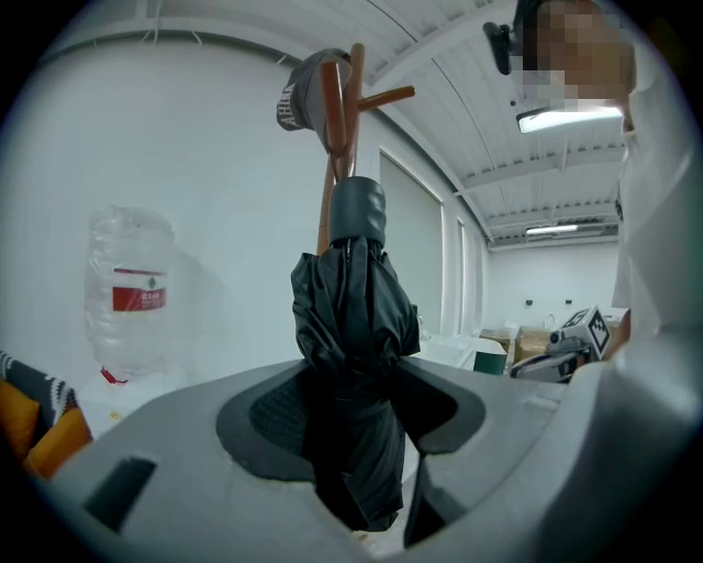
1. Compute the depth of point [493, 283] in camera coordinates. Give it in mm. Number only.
3274
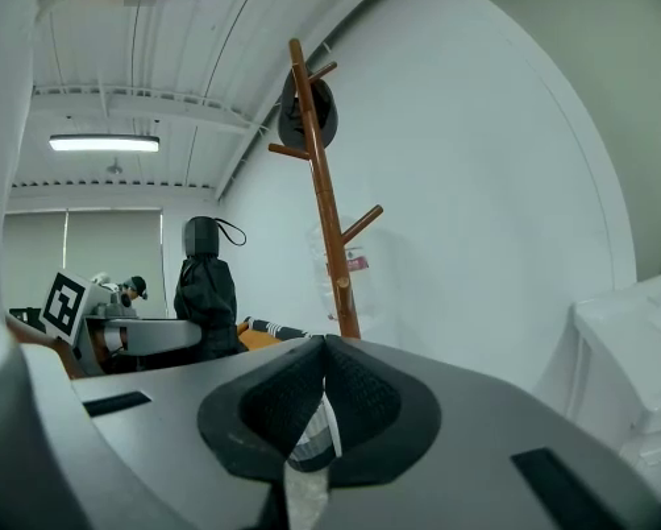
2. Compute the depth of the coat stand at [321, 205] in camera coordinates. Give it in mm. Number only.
335
